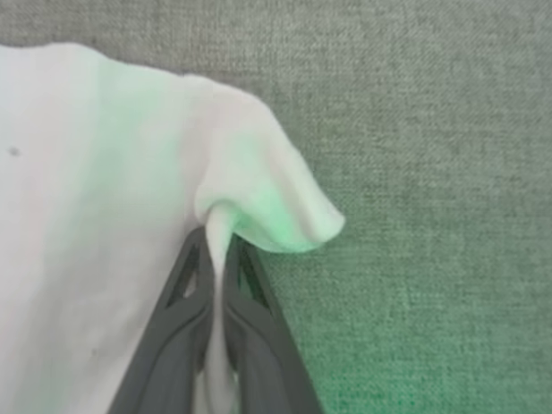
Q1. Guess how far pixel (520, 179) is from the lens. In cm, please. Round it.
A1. roughly 12 cm

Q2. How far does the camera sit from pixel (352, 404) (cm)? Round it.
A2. roughly 11 cm

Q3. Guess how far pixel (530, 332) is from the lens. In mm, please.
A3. roughly 117 mm

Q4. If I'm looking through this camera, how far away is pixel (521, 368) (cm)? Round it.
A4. roughly 12 cm

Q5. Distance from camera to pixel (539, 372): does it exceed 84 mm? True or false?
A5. true

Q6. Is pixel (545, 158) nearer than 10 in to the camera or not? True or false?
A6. true

